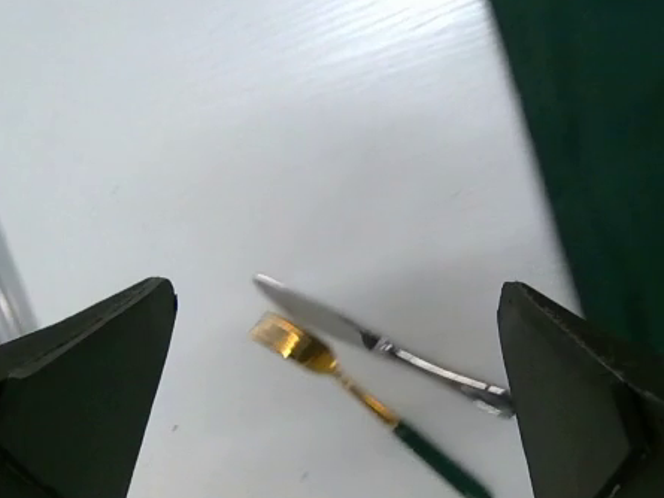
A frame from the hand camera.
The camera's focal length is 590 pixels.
Range to the fork seen at (366, 401)? Measure in centimeters. Answer in JSON.
Answer:
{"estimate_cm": 38}
What's farther from the viewpoint: point (76, 404) or point (490, 465)? Answer in JSON.
Answer:
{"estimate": "point (490, 465)"}
Would you say point (294, 443) sits under 30 centimeters away from the camera? Answer in JSON.
Answer:
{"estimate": false}
How much distance separates the camera from point (382, 354)? Measure in centimeters. Answer in JSON.
Answer:
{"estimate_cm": 37}
What's the depth to point (176, 202)? Measure in centimeters. Answer in JSON.
Answer:
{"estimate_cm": 38}
